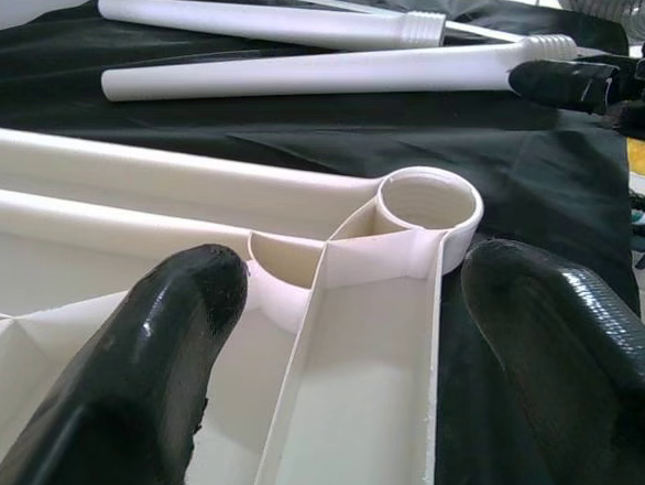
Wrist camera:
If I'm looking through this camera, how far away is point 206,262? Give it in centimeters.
Point 206,262 sits about 8.3 cm away.

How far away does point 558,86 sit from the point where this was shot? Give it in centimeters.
Point 558,86 sits about 32.6 cm away.

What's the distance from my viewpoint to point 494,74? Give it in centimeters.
I'd say 40.8 cm.

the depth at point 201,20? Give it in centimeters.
Maybe 50.3 cm.

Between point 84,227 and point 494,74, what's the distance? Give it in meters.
Approximately 0.362 m.

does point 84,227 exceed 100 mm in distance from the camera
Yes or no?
Yes

